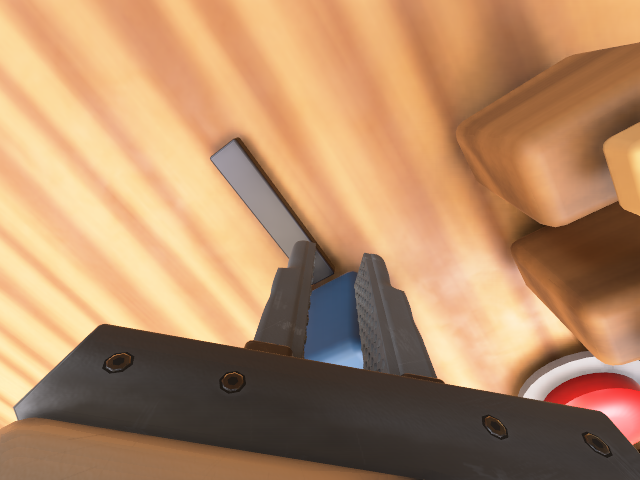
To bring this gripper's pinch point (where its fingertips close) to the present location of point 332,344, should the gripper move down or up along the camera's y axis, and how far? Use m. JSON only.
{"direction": "down", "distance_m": 0.045}

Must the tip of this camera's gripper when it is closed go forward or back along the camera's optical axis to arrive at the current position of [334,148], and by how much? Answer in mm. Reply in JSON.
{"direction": "forward", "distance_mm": 49}

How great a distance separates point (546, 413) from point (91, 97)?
0.897 ft

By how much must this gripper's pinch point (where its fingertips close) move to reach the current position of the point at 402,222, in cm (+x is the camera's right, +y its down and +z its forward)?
(5.2, -2.5, 6.8)

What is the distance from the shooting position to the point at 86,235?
0.245m

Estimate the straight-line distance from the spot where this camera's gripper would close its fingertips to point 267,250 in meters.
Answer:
0.100

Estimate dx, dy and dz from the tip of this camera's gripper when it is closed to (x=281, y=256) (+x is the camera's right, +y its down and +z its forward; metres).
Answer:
(-0.039, 0.001, 0.088)

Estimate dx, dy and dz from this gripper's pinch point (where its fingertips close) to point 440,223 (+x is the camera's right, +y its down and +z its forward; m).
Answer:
(0.079, -0.024, 0.066)

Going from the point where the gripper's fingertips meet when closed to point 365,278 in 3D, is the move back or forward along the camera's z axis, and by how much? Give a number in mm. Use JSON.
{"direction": "back", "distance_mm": 19}

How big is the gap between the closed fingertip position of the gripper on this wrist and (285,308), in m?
0.060

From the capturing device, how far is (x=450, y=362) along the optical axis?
0.274 meters

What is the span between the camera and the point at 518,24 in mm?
165

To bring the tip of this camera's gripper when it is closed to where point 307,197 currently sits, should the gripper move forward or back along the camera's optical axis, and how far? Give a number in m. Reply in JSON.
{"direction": "forward", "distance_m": 0.065}

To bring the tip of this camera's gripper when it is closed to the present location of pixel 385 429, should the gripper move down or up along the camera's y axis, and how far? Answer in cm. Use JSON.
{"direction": "down", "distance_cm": 2.1}

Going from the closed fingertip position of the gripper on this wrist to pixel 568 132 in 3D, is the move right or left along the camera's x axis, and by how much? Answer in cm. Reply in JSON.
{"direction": "right", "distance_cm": 8.0}

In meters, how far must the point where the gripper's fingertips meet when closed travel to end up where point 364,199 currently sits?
0.079

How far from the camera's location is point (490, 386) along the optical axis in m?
0.283

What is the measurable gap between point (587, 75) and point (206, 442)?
176 mm

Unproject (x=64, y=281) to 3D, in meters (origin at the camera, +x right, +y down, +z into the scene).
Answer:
(-0.227, 0.037, 0.268)

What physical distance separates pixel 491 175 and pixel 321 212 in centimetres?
11.1
